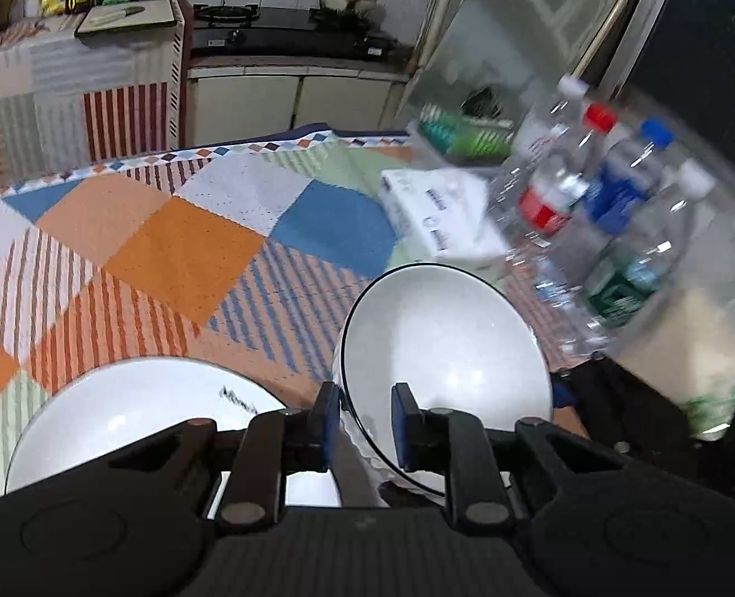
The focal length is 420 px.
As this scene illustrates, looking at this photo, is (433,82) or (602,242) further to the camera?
(433,82)

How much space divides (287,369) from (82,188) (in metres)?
0.331

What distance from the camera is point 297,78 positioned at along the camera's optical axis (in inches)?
45.40

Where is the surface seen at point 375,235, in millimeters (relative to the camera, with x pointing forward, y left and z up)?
(446, -9, 68)

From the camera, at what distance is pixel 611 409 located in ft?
0.639

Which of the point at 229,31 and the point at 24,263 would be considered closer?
the point at 24,263

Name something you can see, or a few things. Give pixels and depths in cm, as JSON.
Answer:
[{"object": "stove", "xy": [268, 29], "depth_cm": 105.5}, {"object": "white plate", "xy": [134, 414], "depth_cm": 23.2}, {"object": "white bowl", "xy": [447, 342], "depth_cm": 21.4}, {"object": "tissue box", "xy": [441, 219], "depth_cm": 40.2}]

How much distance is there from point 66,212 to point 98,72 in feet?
2.596

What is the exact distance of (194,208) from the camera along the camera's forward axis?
40.9 cm

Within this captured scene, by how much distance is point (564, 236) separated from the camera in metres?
0.401

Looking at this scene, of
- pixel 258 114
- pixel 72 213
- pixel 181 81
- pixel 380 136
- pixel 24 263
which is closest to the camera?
pixel 24 263

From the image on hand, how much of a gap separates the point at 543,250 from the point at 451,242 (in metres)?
0.124

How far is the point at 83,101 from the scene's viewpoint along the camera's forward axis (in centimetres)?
85.7

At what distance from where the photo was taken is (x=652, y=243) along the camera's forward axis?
0.968 feet

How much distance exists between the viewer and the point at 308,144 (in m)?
0.534

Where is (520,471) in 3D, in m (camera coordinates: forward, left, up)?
(0.086, -0.036, -0.040)

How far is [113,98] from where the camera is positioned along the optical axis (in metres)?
0.903

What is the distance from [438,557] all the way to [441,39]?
1266 millimetres
